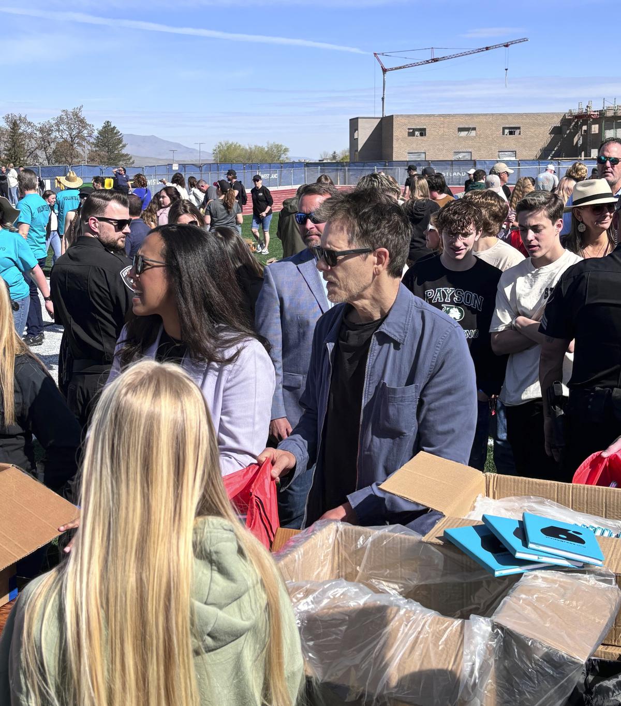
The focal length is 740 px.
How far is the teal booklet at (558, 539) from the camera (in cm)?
192.8
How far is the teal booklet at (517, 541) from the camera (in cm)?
193.4
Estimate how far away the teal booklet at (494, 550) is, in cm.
198.3
